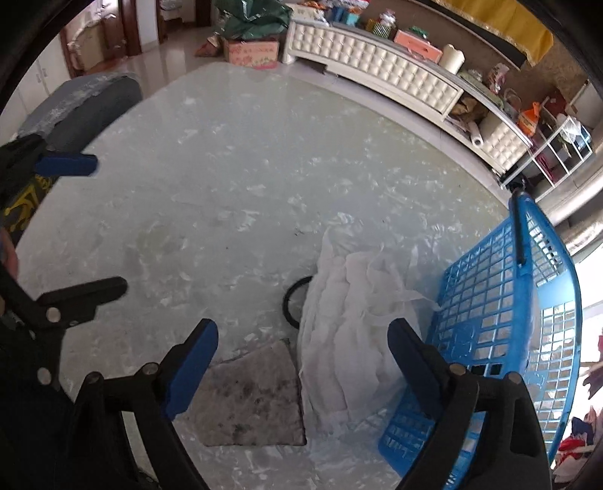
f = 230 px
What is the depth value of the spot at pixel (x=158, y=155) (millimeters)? The spot at pixel (x=158, y=155) sits about 203 millimeters away.
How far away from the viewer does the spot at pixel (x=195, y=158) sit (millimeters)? Looks like 208 millimeters.
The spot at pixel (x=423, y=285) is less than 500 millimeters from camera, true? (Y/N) Y
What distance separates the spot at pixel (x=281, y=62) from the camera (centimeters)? 116.4 centimeters, roughly.
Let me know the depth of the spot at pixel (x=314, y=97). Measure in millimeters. It's 288 millimeters away.
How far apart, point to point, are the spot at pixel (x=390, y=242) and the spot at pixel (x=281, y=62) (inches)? ~64.7 inches
